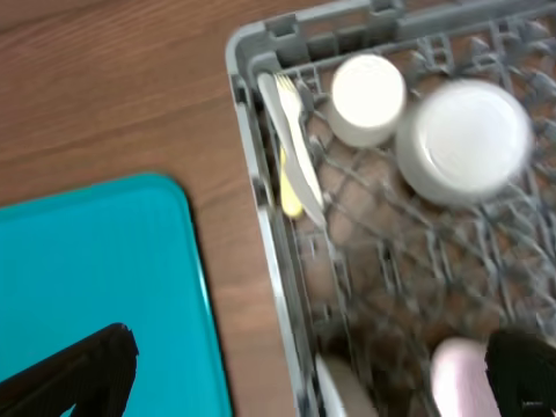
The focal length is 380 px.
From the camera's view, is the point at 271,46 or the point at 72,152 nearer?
the point at 271,46

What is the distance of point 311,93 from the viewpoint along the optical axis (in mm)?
409

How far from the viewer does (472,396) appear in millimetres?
285

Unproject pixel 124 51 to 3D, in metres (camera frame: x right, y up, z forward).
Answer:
(-0.187, 0.193, 0.477)

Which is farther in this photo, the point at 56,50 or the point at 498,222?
the point at 56,50

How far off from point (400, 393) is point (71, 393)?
386mm

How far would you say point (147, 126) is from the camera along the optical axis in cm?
46.5

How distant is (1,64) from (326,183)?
445 millimetres

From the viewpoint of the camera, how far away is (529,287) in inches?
14.20

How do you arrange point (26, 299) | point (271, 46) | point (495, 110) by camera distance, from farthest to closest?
point (26, 299) → point (271, 46) → point (495, 110)

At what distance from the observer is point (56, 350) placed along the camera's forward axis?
469 mm

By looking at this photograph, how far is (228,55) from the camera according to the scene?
13.39 inches

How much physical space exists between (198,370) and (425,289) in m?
0.268

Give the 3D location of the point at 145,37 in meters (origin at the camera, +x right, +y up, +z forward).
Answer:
(-0.161, 0.209, 0.472)

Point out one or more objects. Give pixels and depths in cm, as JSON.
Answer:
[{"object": "cutlery", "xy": [292, 152], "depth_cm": 37.3}, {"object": "cup", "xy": [368, 97], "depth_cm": 29.3}]

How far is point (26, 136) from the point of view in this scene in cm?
49.6

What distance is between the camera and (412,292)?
1.267 feet

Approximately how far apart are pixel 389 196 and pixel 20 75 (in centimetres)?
48.4
